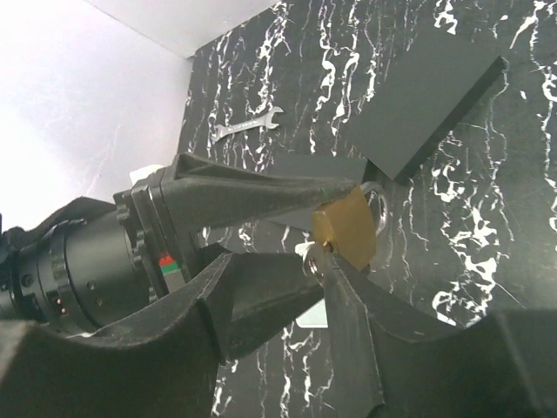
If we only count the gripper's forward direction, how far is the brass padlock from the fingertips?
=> 17 millimetres
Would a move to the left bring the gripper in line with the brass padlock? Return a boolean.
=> false
